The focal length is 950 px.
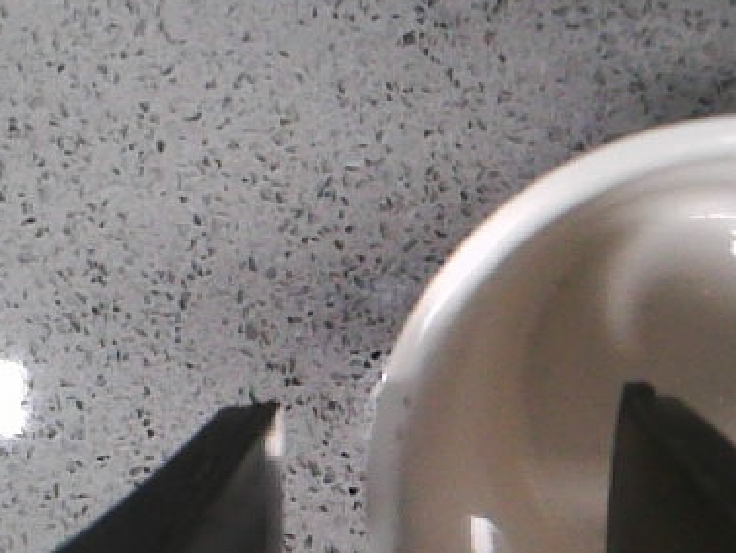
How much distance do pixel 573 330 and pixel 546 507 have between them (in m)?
0.035

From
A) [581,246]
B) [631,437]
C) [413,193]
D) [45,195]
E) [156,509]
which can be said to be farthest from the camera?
[45,195]

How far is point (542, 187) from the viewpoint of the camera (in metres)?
0.127

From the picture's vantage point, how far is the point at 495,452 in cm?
18.4

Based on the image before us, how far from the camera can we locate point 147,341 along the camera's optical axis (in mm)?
228

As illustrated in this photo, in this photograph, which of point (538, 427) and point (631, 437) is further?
point (538, 427)

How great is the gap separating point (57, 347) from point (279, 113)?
78 millimetres

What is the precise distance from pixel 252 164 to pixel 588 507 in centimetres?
10.4

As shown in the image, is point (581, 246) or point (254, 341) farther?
point (254, 341)

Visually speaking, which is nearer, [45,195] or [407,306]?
[407,306]

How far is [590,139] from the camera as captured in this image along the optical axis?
197mm

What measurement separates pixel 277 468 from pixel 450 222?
98 millimetres

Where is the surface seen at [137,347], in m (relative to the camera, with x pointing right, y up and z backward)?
(-0.053, -0.016, -0.229)

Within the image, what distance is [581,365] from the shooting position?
0.192 m

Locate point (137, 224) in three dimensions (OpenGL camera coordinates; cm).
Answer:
(-5.3, 1.2, -22.7)

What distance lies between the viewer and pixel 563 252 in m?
0.186

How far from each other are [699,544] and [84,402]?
17.2 centimetres

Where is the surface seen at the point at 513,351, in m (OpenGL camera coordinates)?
(0.029, -0.015, -0.191)

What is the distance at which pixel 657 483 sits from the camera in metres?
0.104

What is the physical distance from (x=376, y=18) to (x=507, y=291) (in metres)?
0.069

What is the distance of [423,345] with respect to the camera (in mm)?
130

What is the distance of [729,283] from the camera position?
0.185 meters

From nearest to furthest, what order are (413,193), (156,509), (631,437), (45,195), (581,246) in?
(156,509), (631,437), (581,246), (413,193), (45,195)
